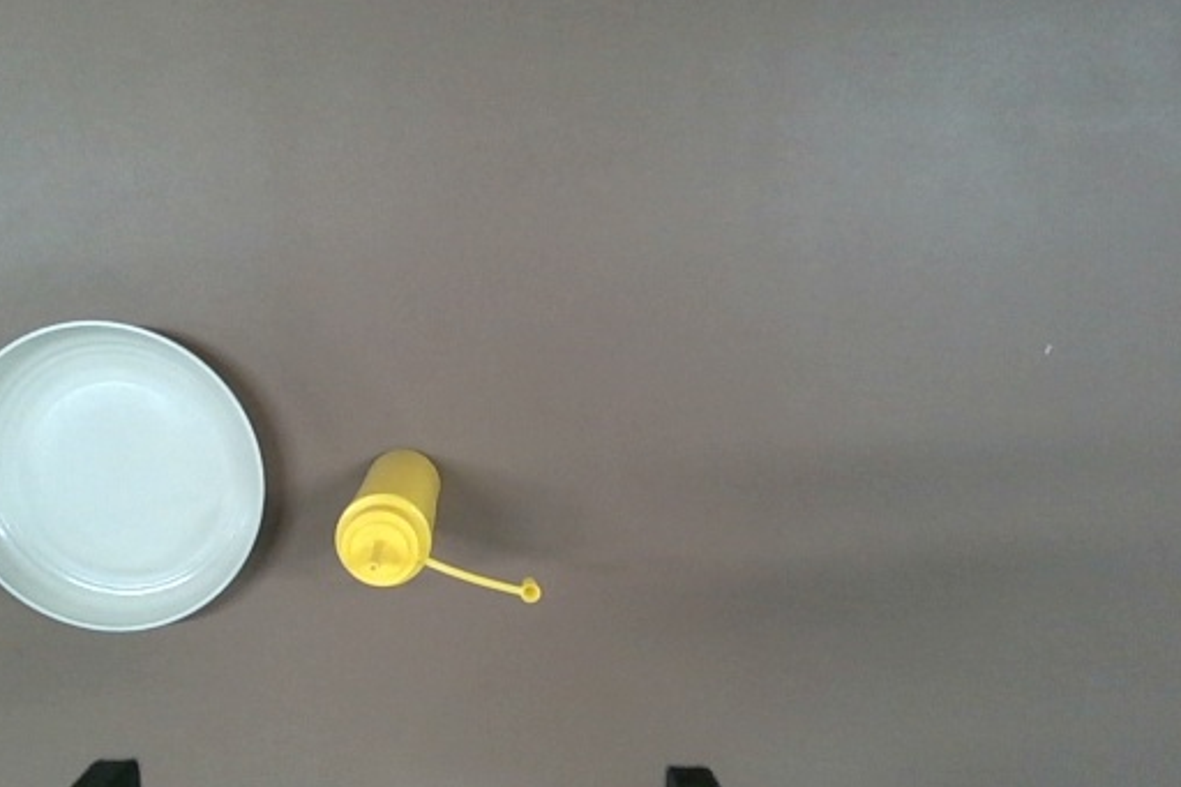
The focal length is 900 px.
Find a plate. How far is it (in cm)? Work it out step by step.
Position in the image: (102, 451)
Edges: (106, 321), (106, 628)
Span in pixels = 628 - 321 = 307 px
Actual span: about 19.6 cm
Depth = focal length * actual span / span in pixels = 900 * 19.6 / 307 = 57.5 cm
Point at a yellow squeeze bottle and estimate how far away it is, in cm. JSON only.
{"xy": [384, 531], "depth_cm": 42.7}
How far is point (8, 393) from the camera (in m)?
0.55
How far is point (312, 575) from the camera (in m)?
0.59
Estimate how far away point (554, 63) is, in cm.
52.8
